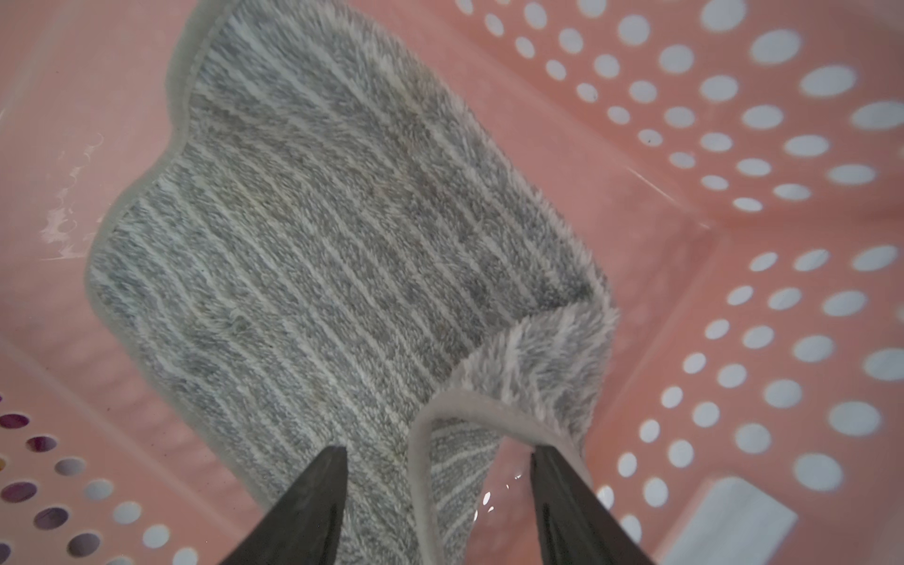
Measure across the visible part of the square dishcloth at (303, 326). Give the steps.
Real size ~ 17.1 cm
Endpoints: (191, 426), (501, 151)
Size in the image = sqrt((501 - 191)**2 + (426 - 151)**2) = 414 px
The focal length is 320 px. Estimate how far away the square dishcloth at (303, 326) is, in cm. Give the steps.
Distance from the camera = focal length * real size / size in the image = 320 * 17.1 / 414 = 13.2 cm
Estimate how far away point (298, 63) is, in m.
0.11
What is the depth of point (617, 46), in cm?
10.1
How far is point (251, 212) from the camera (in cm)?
13.7
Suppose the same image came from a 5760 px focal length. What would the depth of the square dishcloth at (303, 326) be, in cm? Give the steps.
Distance from the camera = focal length * real size / size in the image = 5760 * 17.1 / 414 = 237.9 cm
